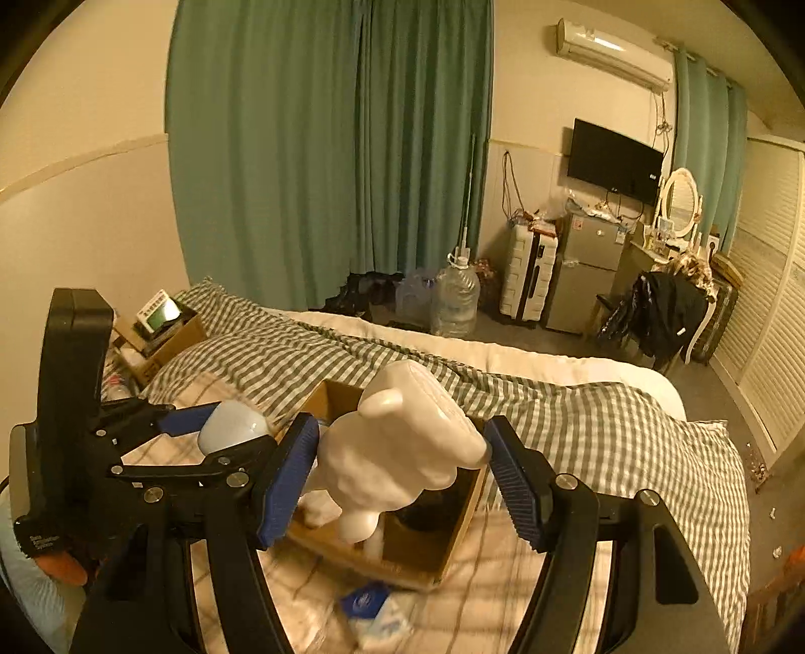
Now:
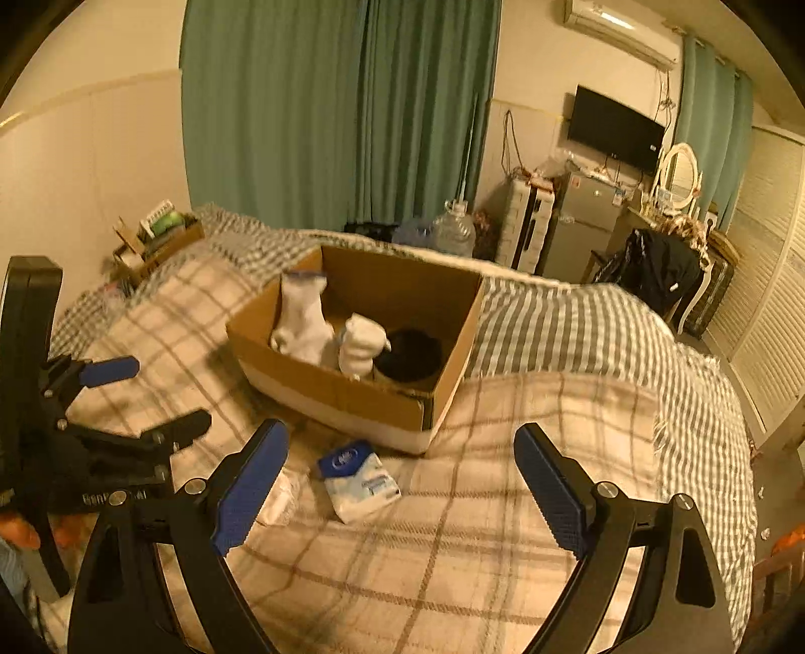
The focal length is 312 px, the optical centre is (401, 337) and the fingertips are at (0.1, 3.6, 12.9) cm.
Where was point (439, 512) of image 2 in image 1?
[446, 647]
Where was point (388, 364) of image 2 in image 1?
[399, 512]
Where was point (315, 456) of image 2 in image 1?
[337, 587]
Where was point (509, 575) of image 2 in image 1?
out of view
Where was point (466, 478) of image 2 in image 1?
[469, 616]
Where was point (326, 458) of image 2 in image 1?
[348, 598]
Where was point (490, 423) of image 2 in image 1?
[493, 560]
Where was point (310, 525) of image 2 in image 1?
[340, 653]
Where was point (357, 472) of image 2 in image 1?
[375, 617]
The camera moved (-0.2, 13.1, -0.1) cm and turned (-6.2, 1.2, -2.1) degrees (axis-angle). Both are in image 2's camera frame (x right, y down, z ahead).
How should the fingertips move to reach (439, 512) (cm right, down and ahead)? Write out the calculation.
Match in image 1: (446, 647)
Lens distortion: too large to triangulate
Estimated depth ≈ 19.8 cm
Right of the camera ≈ 2.8 cm
Down from the camera ≈ 12.7 cm
From the fingertips = (right, down, depth) - fingertips = (2.8, 12.7, 19.8) - (0.1, 3.6, 12.9) = (2.7, 9.1, 6.9) cm
If I closed now, would that point be between the fingertips? no
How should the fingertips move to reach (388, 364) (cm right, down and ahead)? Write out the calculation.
Match in image 1: (399, 512)
Lens distortion: too large to triangulate
Estimated depth ≈ 32.3 cm
Right of the camera = (x - centre x) · depth / focal length = (388 - 401) · 32.3 / 312 = -1.3 cm
Down from the camera = (y - centre y) · depth / focal length = (364 - 337) · 32.3 / 312 = 2.8 cm
From the fingertips = (right, down, depth) - fingertips = (-1.3, 2.8, 32.3) - (0.1, 3.6, 12.9) = (-1.4, -0.8, 19.4) cm
If I closed now, would that point be between the fingertips? no
